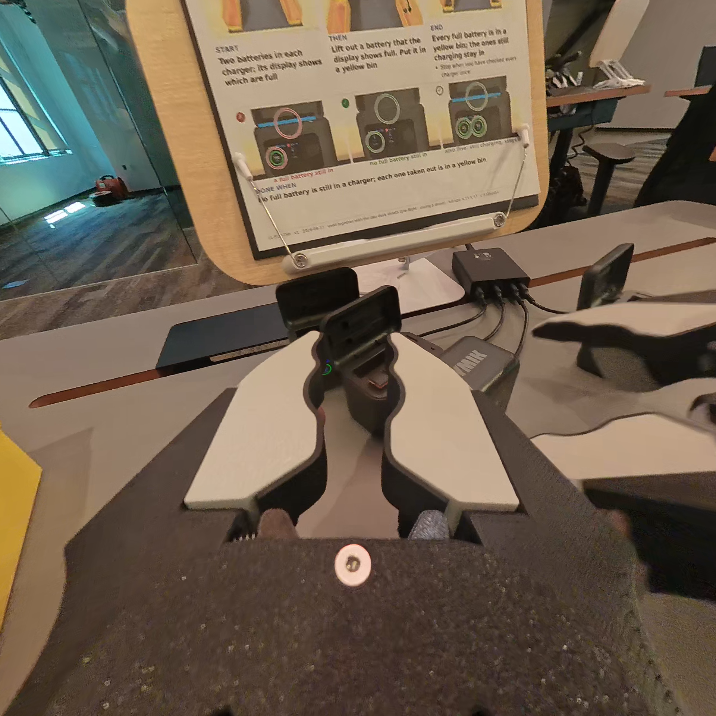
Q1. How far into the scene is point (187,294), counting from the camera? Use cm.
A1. about 209.4 cm

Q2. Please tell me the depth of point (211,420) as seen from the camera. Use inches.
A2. about 3.2 in

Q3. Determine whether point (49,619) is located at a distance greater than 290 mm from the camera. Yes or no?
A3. no

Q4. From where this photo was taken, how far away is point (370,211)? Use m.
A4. about 0.270 m

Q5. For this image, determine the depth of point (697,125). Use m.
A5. about 0.746 m

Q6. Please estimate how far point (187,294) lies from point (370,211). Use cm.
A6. about 220.5 cm

